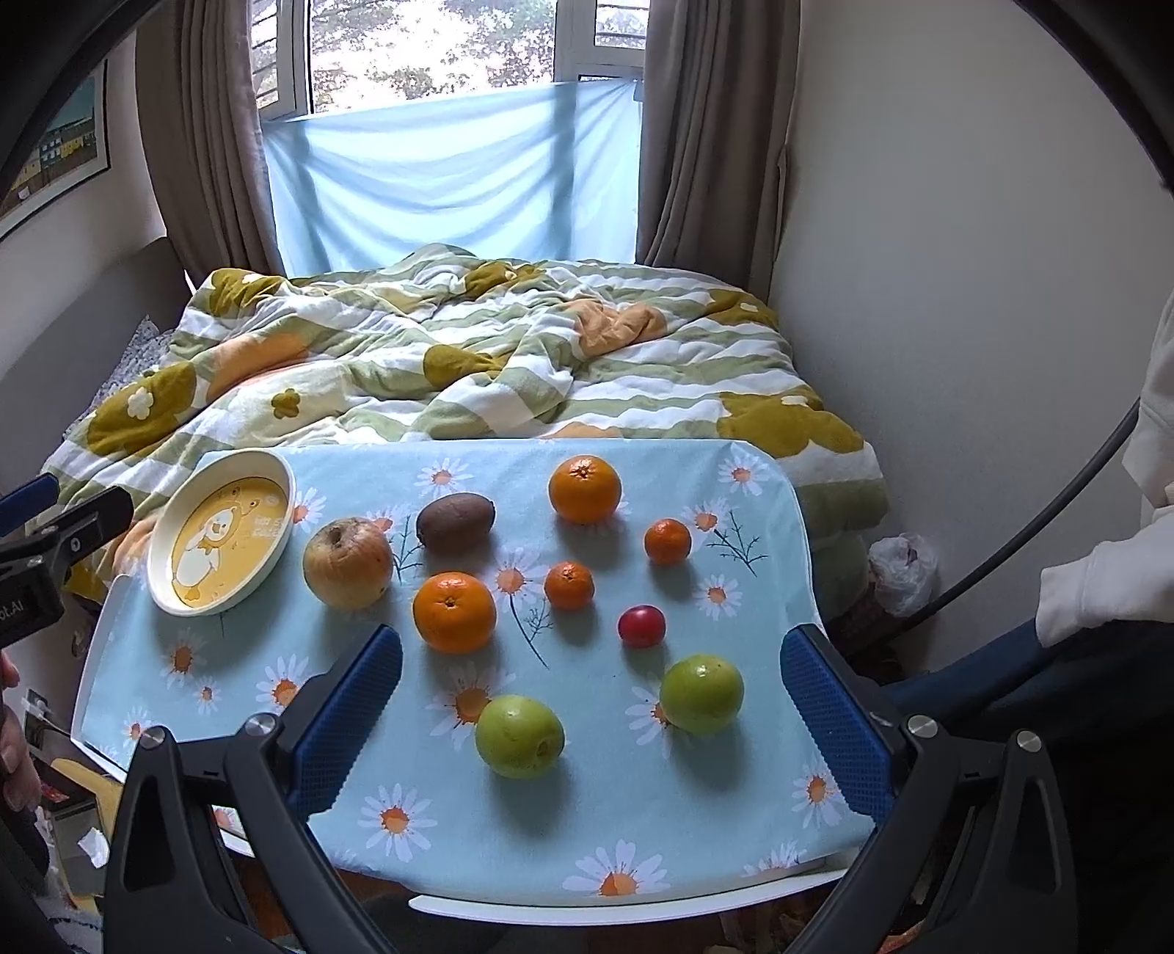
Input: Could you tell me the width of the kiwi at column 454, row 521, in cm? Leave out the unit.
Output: 6.4
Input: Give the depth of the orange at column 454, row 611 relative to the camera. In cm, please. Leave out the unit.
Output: 28.1
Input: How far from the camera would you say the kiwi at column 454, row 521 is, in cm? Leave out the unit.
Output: 34.2
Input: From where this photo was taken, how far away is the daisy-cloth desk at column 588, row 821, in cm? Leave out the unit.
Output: 23.2
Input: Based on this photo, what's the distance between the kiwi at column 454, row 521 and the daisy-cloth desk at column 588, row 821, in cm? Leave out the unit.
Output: 23.9
